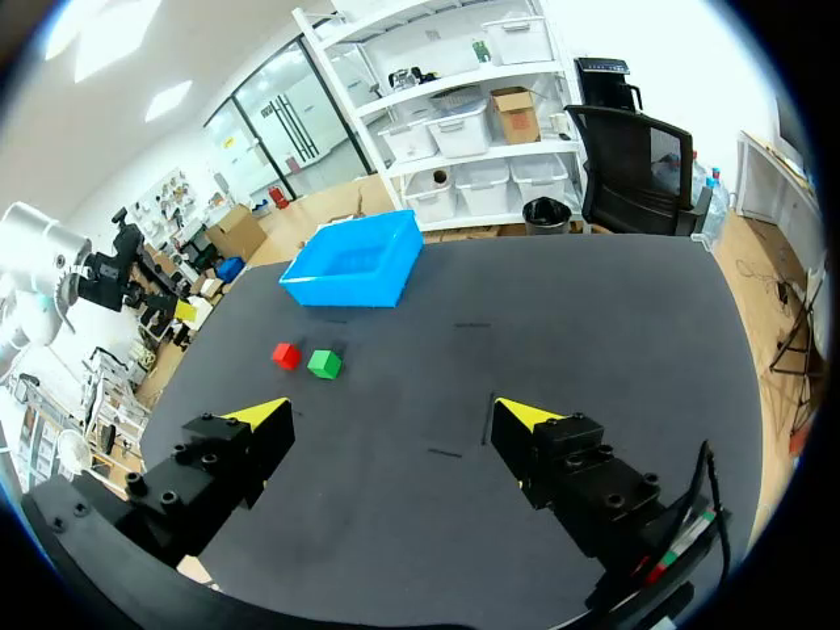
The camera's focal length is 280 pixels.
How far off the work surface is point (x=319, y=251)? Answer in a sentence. Its height is 4.3 cm.
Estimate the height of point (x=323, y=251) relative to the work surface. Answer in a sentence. It's 3.7 cm up.
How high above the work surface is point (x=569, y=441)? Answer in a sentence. It's 19.0 cm up.
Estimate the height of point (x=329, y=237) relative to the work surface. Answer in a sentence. Its height is 4.9 cm.
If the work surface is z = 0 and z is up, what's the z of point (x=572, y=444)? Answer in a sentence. It's 18.9 cm up.
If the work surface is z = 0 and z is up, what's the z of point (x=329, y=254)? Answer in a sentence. Its height is 2.0 cm.
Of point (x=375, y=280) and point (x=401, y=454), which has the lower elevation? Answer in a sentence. Point (x=401, y=454) is lower.
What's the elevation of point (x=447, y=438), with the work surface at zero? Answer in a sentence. Its height is 0.0 cm.
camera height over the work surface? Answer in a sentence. The camera is at 27.4 cm.
